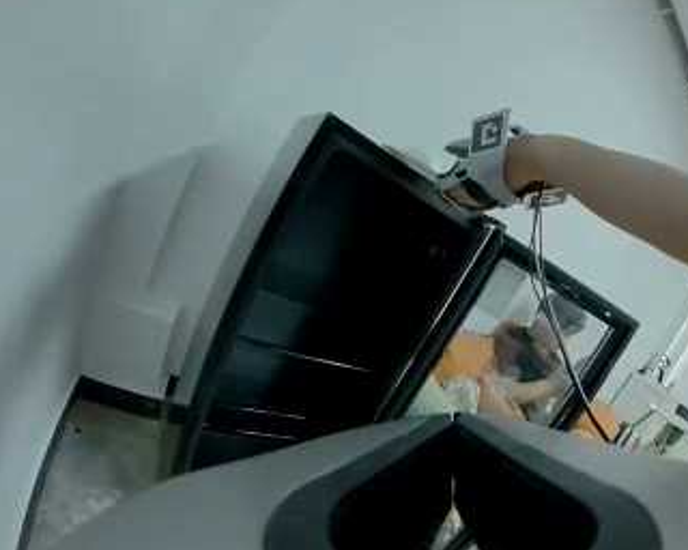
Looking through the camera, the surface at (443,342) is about 23.2 inches away.
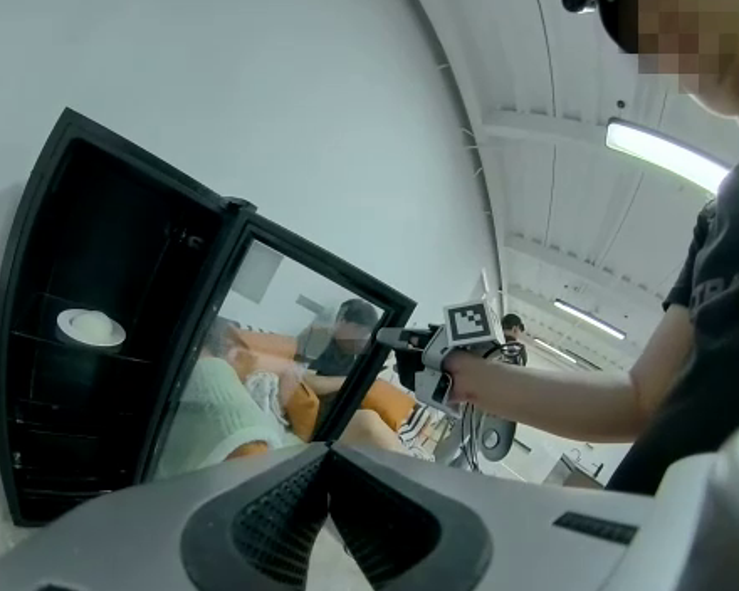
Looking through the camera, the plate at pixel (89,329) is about 12.2 inches away.
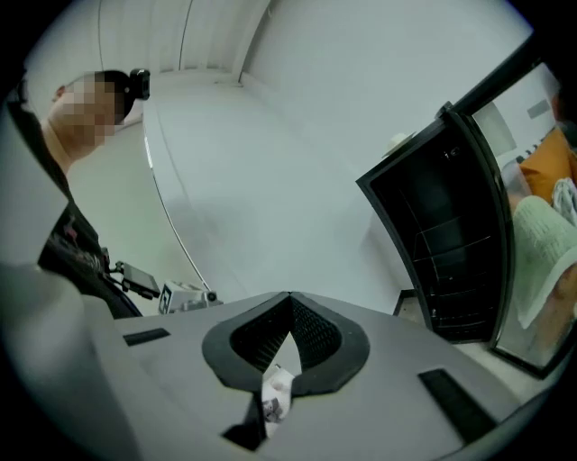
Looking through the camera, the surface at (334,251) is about 28.6 inches away.
